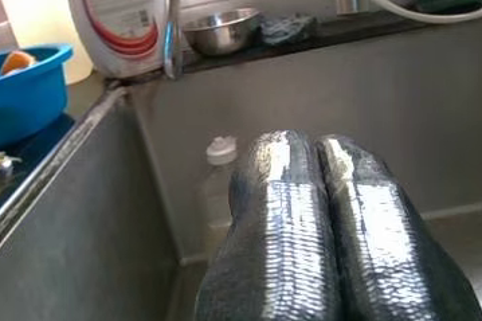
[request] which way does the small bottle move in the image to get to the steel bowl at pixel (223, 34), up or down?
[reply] up
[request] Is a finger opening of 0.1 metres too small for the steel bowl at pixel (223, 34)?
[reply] no
